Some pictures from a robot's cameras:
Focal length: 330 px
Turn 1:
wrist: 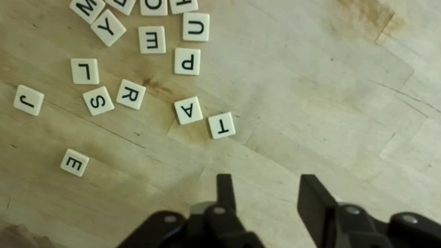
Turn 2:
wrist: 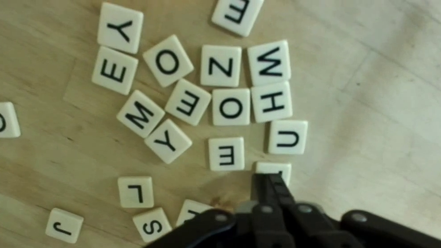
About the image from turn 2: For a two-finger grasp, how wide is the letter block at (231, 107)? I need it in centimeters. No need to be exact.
2 cm
